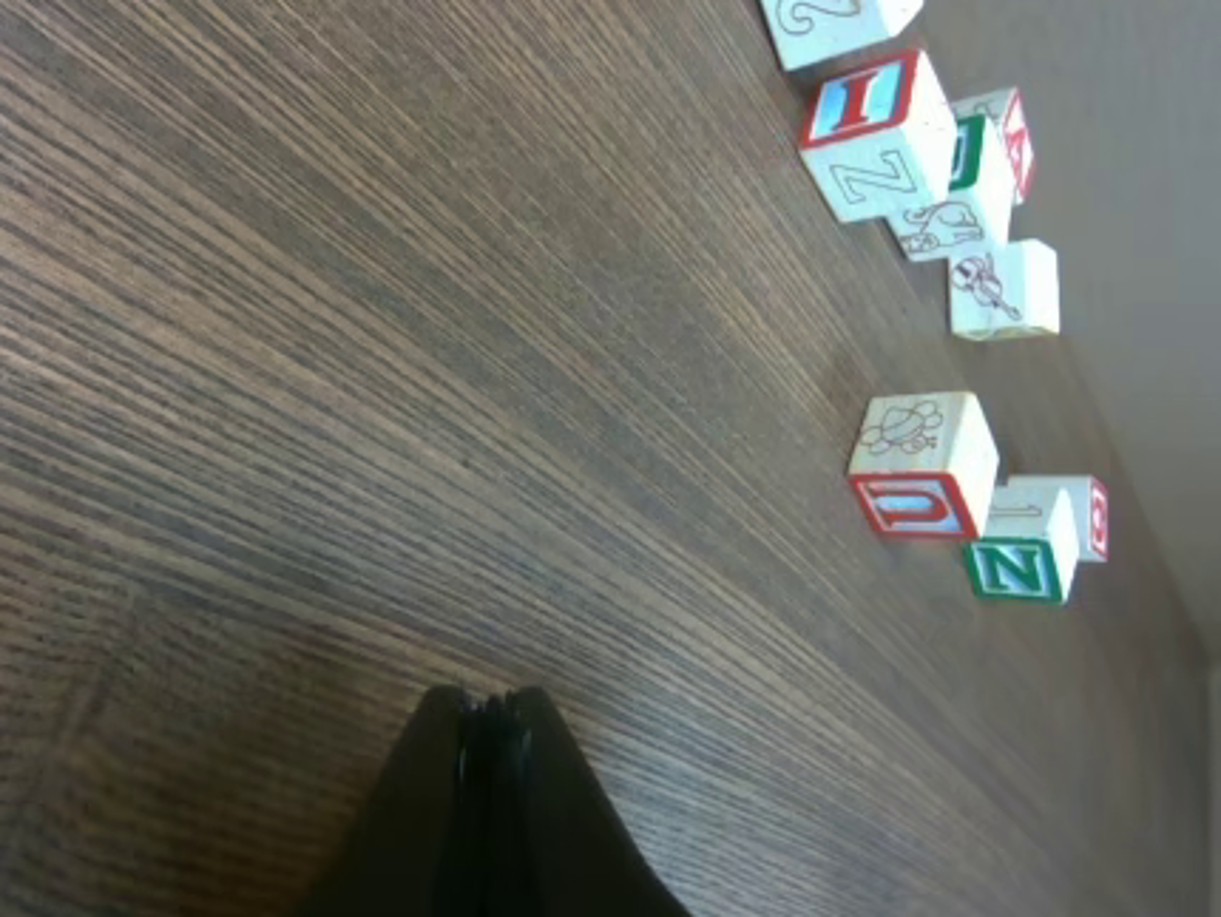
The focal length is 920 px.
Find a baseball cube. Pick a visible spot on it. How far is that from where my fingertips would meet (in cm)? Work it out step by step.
Where the fingertips would meet: pixel (488, 734), depth ≈ 9.5 cm
Baseball cube: pixel (924, 461), depth ≈ 24.5 cm
Ahead = object depth − fingertip depth = 24.5 − 9.5 = 15.0 cm
Right of the fingertips ≈ 11.5 cm
Down from the fingertips ≈ -2.0 cm
Total distance = √(ahead² + right² + down²) = √(15.0² + 11.5² + (-2.0)²) = 19.0 cm
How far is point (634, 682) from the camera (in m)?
0.185
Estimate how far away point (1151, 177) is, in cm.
36.1
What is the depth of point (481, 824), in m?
0.078
